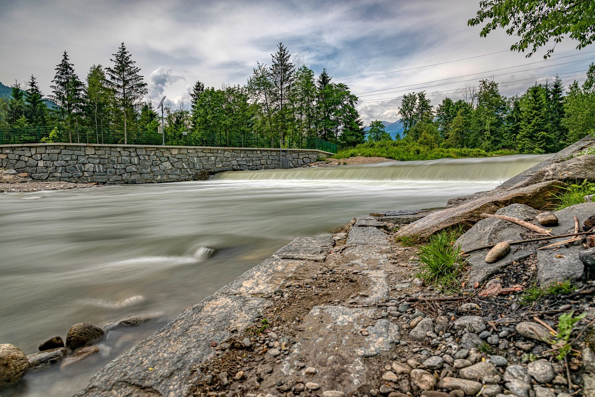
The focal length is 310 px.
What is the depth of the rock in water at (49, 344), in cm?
198.8
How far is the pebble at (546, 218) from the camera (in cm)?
214.3
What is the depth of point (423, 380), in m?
1.219
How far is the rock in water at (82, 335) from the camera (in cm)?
201.8
